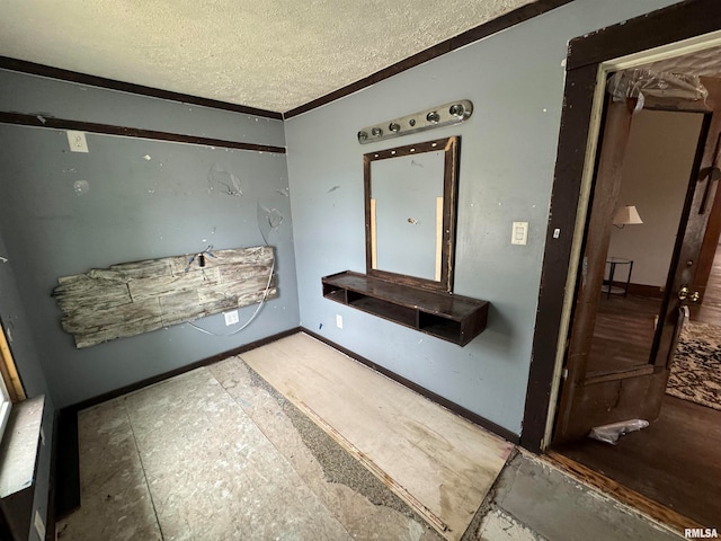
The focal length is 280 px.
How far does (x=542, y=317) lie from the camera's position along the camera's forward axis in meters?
1.43

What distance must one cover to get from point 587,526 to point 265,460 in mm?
1546

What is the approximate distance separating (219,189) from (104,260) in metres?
0.95

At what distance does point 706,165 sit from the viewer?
4.68ft

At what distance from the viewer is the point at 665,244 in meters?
3.70

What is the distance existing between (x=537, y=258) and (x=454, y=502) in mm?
1231

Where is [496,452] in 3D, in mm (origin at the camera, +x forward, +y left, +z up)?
(1587, -762, -1021)

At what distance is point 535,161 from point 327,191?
1.57 m

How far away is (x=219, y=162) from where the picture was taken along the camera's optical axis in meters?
2.36

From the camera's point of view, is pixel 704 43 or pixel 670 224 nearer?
pixel 704 43

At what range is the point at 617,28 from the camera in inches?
42.4

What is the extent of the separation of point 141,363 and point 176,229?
108cm

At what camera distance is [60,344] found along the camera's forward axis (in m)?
1.89

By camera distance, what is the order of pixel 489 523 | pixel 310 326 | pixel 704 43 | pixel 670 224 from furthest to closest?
pixel 670 224 → pixel 310 326 → pixel 489 523 → pixel 704 43

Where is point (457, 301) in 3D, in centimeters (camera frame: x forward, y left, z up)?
(169, -58, -19)

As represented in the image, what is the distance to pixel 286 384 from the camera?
7.32ft

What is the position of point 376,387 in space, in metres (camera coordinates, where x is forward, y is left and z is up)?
(2.18, -0.13, -0.90)

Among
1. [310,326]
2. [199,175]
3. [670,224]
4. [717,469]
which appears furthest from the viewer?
[670,224]

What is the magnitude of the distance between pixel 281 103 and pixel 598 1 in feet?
6.80

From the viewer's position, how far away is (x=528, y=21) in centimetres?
127

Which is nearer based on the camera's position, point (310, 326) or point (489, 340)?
point (489, 340)

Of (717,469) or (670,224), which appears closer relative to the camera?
(717,469)

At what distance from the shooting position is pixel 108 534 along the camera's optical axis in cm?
123
